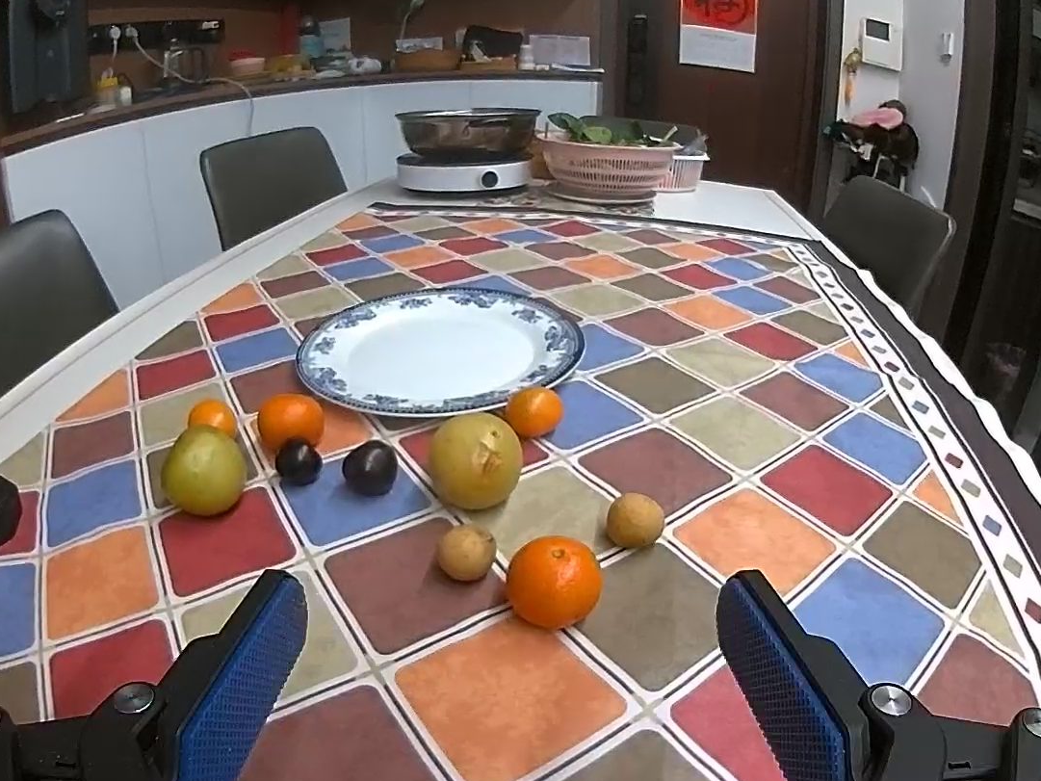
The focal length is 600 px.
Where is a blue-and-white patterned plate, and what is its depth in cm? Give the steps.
Location: (435, 351)
Edges: (298, 373), (581, 331)
Apparent span = sqrt((581 - 298)**2 + (373 - 331)**2) = 286 px
Actual span ~ 22.0 cm
Depth = focal length * actual span / apparent span = 600 * 22.0 / 286 = 46.2 cm
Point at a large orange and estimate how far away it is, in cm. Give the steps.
Location: (553, 573)
Edges: (507, 582), (602, 582)
Apparent span = 602 - 507 = 95 px
Actual span ~ 3.9 cm
Depth = focal length * actual span / apparent span = 600 * 3.9 / 95 = 24.6 cm
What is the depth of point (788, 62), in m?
2.038
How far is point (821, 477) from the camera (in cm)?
33.2
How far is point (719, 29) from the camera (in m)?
2.036
